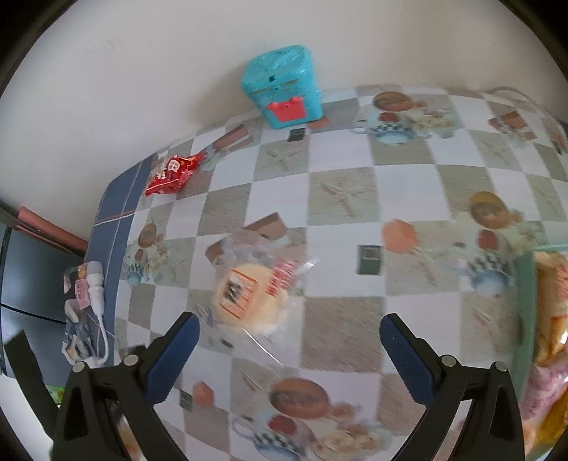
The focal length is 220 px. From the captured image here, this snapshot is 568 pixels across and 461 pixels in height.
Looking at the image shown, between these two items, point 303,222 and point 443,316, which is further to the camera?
point 303,222

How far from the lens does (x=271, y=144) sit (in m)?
0.248

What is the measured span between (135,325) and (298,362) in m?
0.239

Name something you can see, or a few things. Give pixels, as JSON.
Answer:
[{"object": "clear-wrapped round yellow pastry", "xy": [254, 289]}]

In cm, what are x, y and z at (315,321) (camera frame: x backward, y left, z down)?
(-16.9, -2.2, 5.8)

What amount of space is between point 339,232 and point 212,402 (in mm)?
209

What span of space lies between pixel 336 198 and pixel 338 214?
0.053 feet

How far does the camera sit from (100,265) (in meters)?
0.316

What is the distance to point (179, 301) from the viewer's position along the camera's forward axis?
0.733ft

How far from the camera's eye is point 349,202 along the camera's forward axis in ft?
0.621

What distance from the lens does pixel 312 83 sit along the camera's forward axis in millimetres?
185

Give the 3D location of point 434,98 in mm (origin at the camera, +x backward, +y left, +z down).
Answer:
(-185, -193, -200)

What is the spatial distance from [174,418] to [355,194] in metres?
0.326

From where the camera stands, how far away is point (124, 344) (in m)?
0.242

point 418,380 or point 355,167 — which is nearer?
point 418,380

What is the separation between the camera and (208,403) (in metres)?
0.174

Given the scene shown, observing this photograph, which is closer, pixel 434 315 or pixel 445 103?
pixel 434 315

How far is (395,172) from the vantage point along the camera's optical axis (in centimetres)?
18.1
